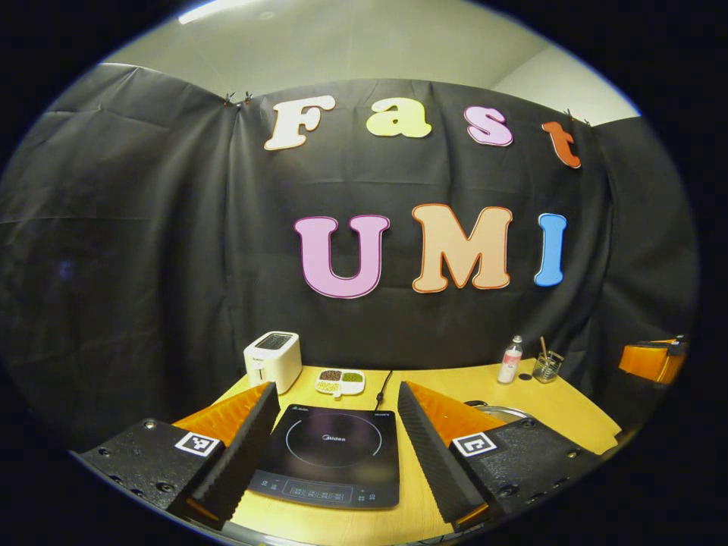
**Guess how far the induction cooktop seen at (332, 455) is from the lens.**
33.5 centimeters

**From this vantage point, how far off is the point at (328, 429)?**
42.0 centimeters

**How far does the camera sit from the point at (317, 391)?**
64.3 centimeters

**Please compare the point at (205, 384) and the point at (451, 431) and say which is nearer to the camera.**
the point at (451, 431)

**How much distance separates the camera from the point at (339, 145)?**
74.6 centimeters

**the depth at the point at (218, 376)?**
70.4 centimeters

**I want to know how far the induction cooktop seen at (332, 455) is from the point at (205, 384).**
59.6 centimeters

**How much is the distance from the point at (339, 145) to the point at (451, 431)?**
89.9 centimeters

